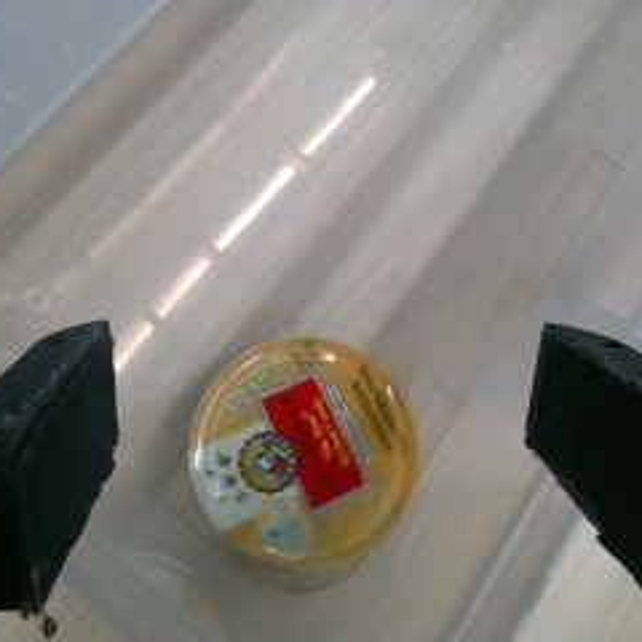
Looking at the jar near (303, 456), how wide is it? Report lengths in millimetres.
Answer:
Close to 70 millimetres.
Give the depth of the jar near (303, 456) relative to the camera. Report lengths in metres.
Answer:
It's 0.177 metres away.
